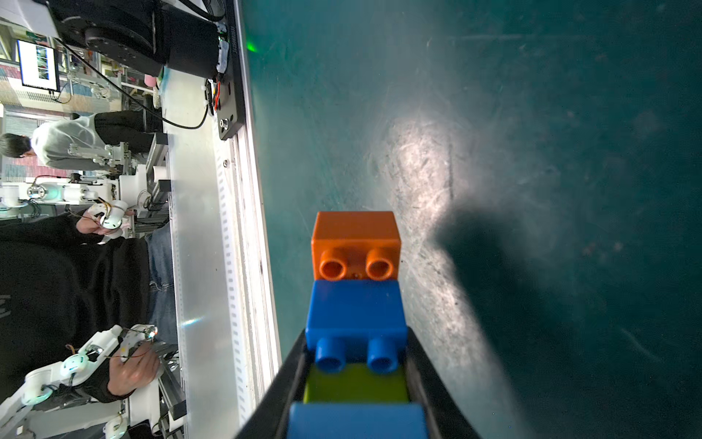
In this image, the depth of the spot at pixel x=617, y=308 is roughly 81 millimeters.
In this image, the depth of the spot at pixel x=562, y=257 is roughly 90 millimeters.
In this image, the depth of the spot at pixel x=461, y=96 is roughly 113 millimeters.
